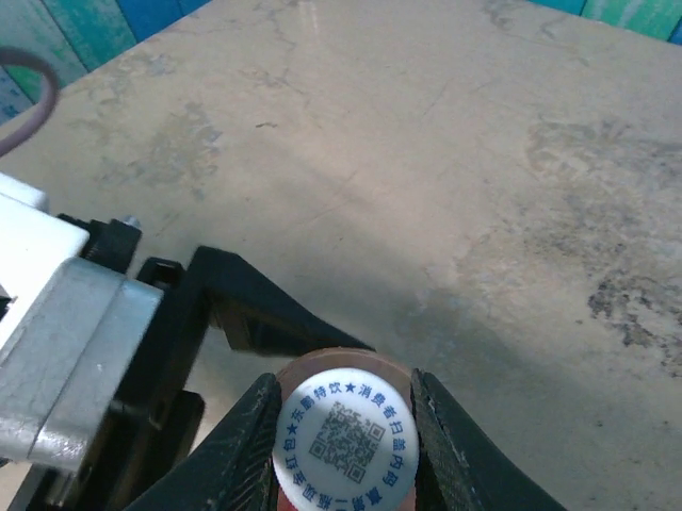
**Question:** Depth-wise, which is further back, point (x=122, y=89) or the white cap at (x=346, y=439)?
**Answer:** Point (x=122, y=89).

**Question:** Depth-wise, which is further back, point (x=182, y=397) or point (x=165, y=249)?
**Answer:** Point (x=165, y=249).

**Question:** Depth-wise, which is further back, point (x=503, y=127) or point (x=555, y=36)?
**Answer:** Point (x=555, y=36).

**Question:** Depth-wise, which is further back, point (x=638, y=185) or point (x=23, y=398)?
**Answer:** Point (x=638, y=185).

